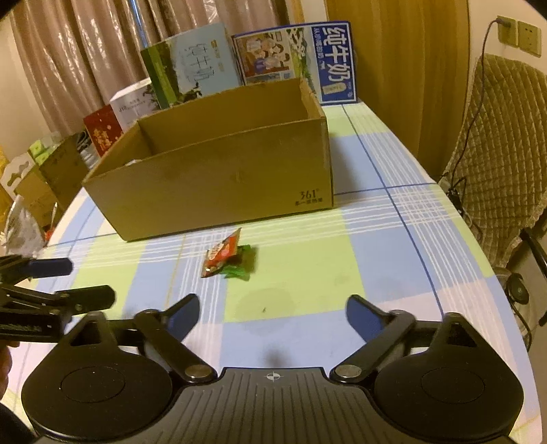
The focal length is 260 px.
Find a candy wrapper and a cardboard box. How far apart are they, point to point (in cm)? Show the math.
Candy wrapper: pixel (228, 258), depth ≈ 27.5 cm
Cardboard box: pixel (245, 153), depth ≈ 26.9 cm
Offset across the image ≈ 11.6 cm
Depth offset = 27.5 - 26.9 = 0.6 cm
Straight-line distance = √(offset across the image² + depth offset²) = √(11.6² + 0.6²) = 11.6 cm
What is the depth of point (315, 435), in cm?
3.7
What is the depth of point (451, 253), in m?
0.25
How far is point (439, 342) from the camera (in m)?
0.06
